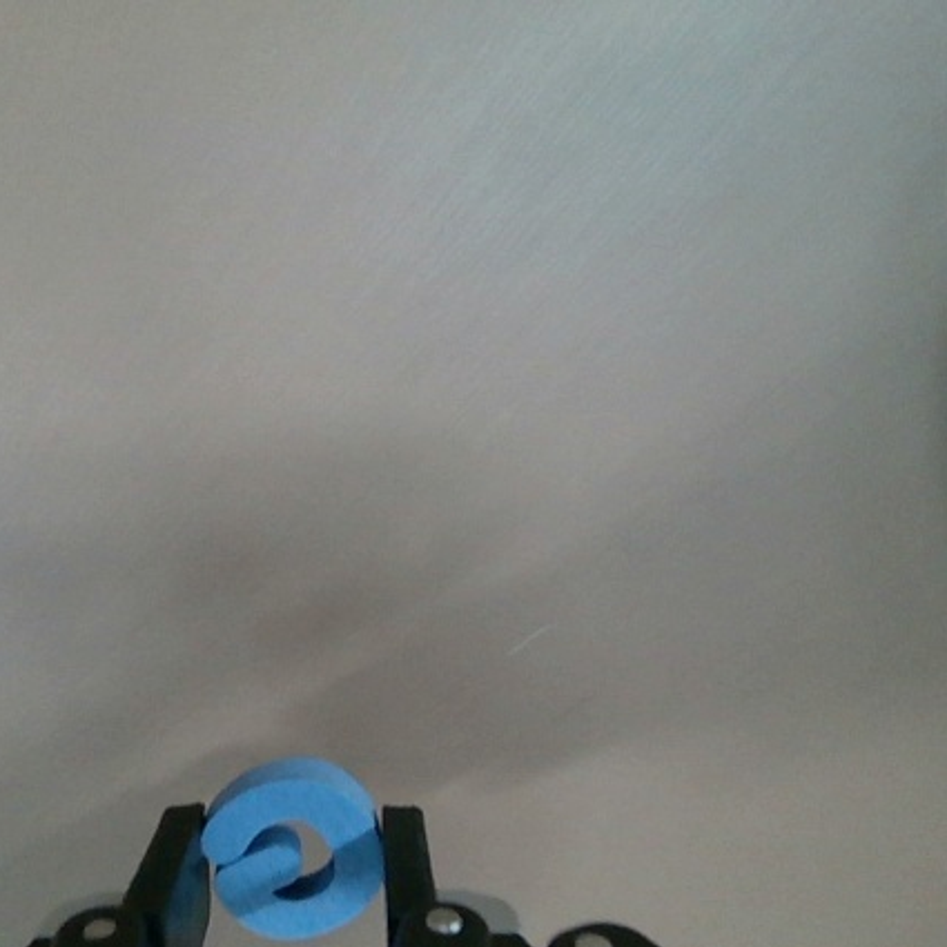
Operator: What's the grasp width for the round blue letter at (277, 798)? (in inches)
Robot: Just about 1.2 inches.
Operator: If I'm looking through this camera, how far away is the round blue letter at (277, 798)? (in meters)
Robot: 0.149 meters.
